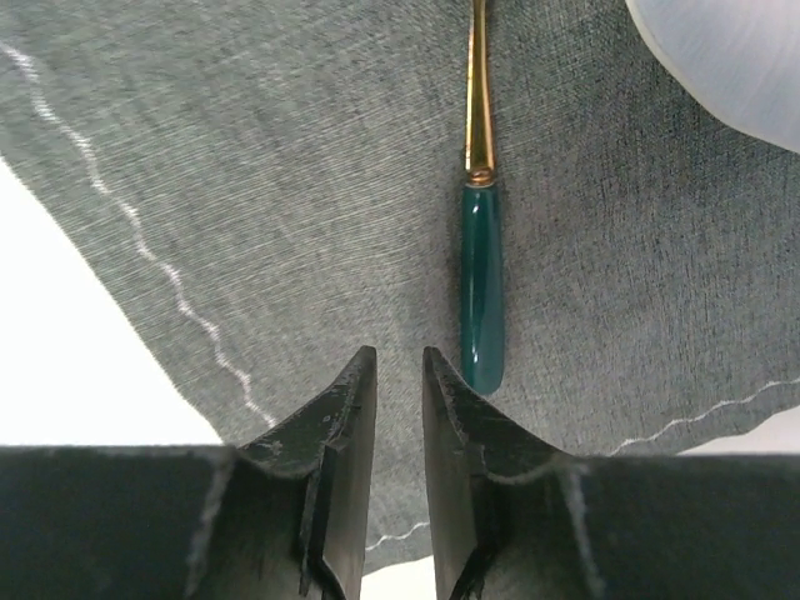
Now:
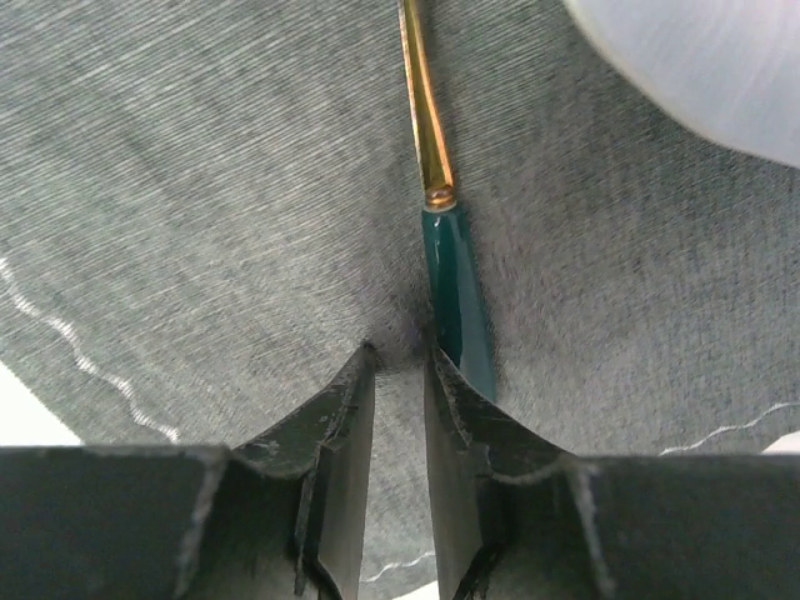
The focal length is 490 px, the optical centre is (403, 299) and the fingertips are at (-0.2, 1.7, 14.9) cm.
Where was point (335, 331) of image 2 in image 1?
[398, 296]
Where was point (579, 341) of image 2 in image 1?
[602, 309]
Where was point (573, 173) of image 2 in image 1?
[609, 161]
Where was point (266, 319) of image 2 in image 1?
[342, 278]
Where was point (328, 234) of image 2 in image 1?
[407, 200]
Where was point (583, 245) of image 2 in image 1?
[612, 224]
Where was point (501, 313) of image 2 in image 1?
[531, 271]
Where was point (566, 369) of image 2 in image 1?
[587, 330]
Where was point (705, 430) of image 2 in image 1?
[708, 404]
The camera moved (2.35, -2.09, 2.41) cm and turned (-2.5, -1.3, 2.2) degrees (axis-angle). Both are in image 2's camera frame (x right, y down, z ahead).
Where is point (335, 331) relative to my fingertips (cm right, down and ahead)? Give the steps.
Same point in image 1: (398, 296)
Lens distortion: small
Without the rotation = (398, 296) rotated by (2.5, 1.3, -2.2) degrees = (409, 275)
Shift in x = 409 - 335 = 74 px
Pixels from centre = 409 - 403 = 6 px
Depth = (focal length * move right - pixels from centre * move ahead) / shift = (490 * 2.35 - 6 * 2.41) / 74 = (1151.5 - 14.46) / 74 = 1137.04 / 74 = 15.4 cm
Right of the camera = (x - centre x) * depth / focal length = (335 - 403) * 15.4 / 490 = -2.1 cm
Down from the camera = (y - centre y) * depth / focal length = (331 - 299) * 15.4 / 490 = 1.0 cm
From the fingertips = (right, down, depth) - fingertips = (-2.1, 1.0, 15.4) - (-0.2, 1.7, 14.9) = (-1.9, -0.7, 0.5) cm
Between the fingers? maybe
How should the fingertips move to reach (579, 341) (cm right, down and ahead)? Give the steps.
Same point in image 1: (602, 309)
Lens distortion: small
Without the rotation = (602, 309) rotated by (2.5, 1.3, -2.2) degrees = (615, 280)
Shift in y = 280 - 341 = -61 px
Pixels from centre = 280 - 299 = -19 px
Depth = (focal length * move down - pixels from centre * move ahead) / shift = (490 * (-2.09) - (-19) * 2.41) / (-61) = (-1024.1 - (-45.79)) / (-61) = -978.31 / (-61) = 16.0 cm
Right of the camera = (x - centre x) * depth / focal length = (579 - 403) * 16.0 / 490 = 5.7 cm
Down from the camera = (y - centre y) * depth / focal length = (341 - 299) * 16.0 / 490 = 1.4 cm
From the fingertips = (right, down, depth) - fingertips = (5.7, 1.4, 16.0) - (-0.2, 1.7, 14.9) = (5.9, -0.3, 1.1) cm
Between the fingers? no
